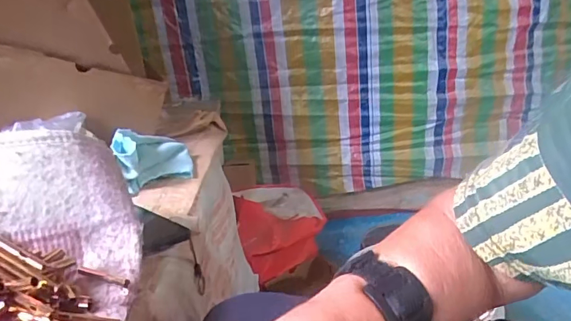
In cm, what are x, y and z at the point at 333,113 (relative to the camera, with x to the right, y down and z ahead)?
(13.9, -13.6, 129.3)

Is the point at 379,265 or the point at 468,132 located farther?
the point at 468,132

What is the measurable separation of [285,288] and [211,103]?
553 millimetres

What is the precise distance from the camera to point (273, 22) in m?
1.223

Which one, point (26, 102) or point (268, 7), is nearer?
point (26, 102)

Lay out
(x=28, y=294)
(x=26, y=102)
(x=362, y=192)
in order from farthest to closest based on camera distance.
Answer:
1. (x=362, y=192)
2. (x=26, y=102)
3. (x=28, y=294)

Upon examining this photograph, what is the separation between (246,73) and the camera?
128.0 centimetres

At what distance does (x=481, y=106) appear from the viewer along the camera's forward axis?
1.282 meters

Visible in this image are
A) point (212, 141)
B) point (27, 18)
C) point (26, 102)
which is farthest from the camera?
point (212, 141)

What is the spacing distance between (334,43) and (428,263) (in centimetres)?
100.6

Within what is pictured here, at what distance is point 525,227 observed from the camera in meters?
0.272

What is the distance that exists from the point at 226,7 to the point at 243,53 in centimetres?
12.9

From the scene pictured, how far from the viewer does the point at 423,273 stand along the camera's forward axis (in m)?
0.284

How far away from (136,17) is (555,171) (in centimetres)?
105.4

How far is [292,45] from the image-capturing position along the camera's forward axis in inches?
48.08

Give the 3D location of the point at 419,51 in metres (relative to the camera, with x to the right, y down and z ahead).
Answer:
(0.369, -0.298, 1.220)

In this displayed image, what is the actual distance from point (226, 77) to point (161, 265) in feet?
2.826

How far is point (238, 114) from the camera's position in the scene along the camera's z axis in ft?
4.192

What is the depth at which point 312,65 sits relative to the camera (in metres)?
1.241

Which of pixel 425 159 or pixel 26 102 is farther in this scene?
pixel 425 159

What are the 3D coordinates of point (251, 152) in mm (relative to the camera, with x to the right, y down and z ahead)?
(-99, -23, 1319)

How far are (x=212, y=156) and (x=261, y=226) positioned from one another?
0.375 m

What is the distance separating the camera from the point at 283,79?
4.137 ft
